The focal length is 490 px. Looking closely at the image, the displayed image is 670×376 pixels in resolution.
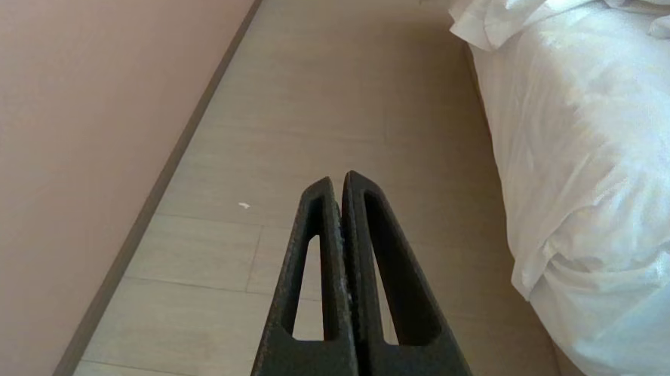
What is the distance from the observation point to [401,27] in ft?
6.240

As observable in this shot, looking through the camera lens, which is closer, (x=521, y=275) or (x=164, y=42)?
(x=521, y=275)

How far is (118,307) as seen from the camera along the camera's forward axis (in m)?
0.902

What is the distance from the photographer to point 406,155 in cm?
132.4

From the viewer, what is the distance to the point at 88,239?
0.821m

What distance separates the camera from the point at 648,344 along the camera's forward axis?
51.0 centimetres

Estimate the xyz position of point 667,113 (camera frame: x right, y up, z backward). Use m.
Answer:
(0.324, 0.072, -0.507)

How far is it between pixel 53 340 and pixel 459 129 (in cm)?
113.9

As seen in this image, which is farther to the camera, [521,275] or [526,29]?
[526,29]

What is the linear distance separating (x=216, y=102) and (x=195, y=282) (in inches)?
25.68

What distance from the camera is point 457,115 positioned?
4.875 feet

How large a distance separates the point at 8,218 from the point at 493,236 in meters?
0.952

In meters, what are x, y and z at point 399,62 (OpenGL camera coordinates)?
(0.214, 0.419, -1.693)

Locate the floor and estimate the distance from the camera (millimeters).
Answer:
(303, 125), 1389 millimeters

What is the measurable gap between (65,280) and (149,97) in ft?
1.431

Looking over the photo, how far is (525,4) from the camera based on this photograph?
2.497ft

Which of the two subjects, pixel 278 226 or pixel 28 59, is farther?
pixel 278 226

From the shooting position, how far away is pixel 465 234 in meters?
1.136
